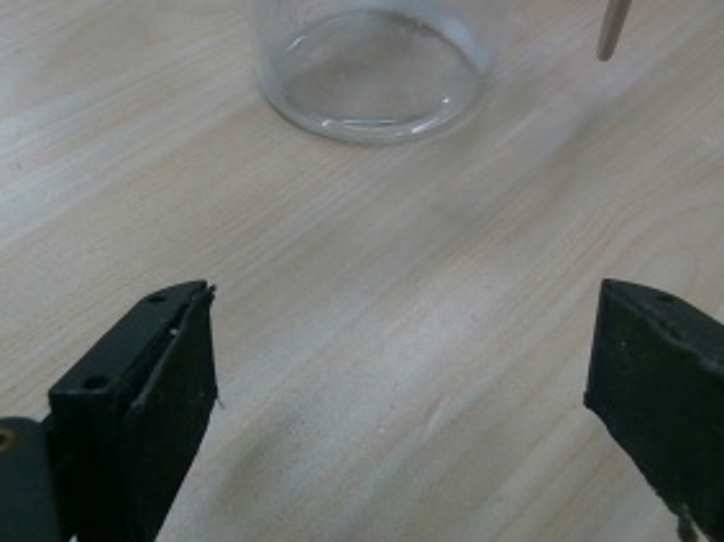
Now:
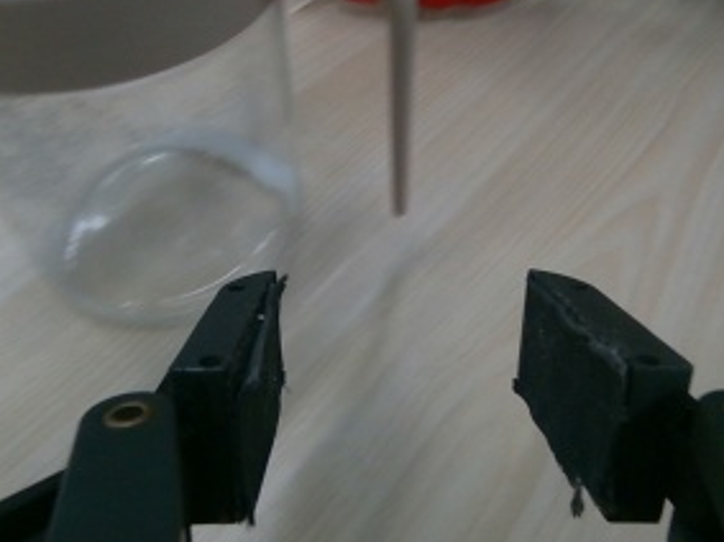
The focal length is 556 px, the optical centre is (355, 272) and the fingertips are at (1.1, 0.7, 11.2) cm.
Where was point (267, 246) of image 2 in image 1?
[453, 100]
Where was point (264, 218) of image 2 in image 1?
[455, 72]
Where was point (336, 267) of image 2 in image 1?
[524, 117]
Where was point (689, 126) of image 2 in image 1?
out of view
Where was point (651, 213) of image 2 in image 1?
out of view
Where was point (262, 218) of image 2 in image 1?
[453, 72]
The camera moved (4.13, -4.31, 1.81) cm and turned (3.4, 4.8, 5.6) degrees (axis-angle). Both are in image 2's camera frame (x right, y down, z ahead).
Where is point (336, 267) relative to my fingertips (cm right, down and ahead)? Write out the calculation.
Match in image 1: (524, 117)
Lens distortion: small
Without the rotation = (524, 117) rotated by (-3.4, -4.8, -5.6) degrees = (459, 142)
Disparity in y = 142 − 267 = -125 px
Pixels from centre = 142 − 272 = -130 px
Depth = (focal length × move down − pixels from centre × move ahead) ÷ disparity = (556 × (-4.31) − (-130) × 1.81) ÷ (-125) = (-2396.36 − (-235.3)) ÷ (-125) = -2161.06 ÷ (-125) = 17.3 cm
Right of the camera = (x − centre x) × depth ÷ focal length = (336 − 355) × 17.3 ÷ 556 = -0.6 cm
Down from the camera = (y − centre y) × depth ÷ focal length = (267 − 272) × 17.3 ÷ 556 = -0.2 cm
Offset = (right, down, depth) − fingertips = (-0.6, -0.2, 17.3) − (1.1, 0.7, 11.2) = (-1.7, -0.9, 6.1) cm
Between the fingers? no
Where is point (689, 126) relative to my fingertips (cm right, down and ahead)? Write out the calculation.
Match in image 1: out of view, so can't triangulate
Estimated depth ≈ 20.9 cm
Right of the camera ≈ 12.7 cm
Down from the camera ≈ -5.6 cm
Offset = (right, down, depth) − fingertips = (12.7, -5.6, 20.9) − (1.1, 0.7, 11.2) = (11.6, -6.3, 9.7) cm
Between the fingers? no
